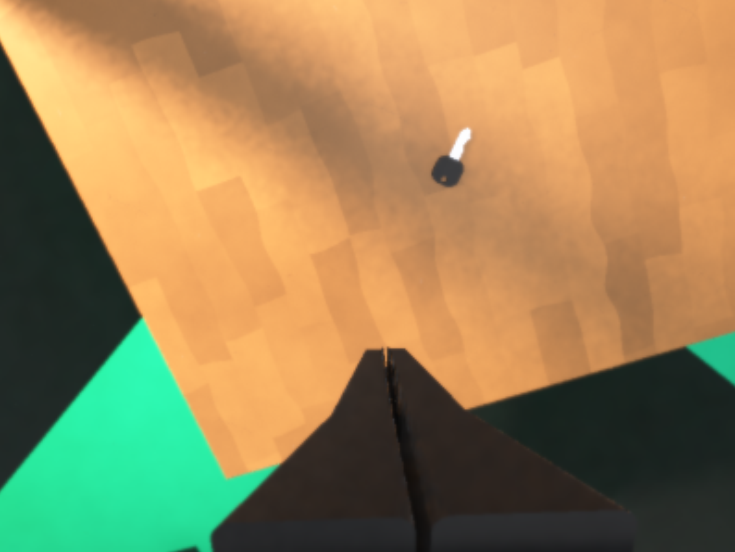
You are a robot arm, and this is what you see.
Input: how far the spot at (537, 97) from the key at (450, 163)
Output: about 2.6in
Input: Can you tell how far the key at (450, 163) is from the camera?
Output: about 13.5in
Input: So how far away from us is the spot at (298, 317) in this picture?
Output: about 14.9in
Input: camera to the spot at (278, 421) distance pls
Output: about 16.0in
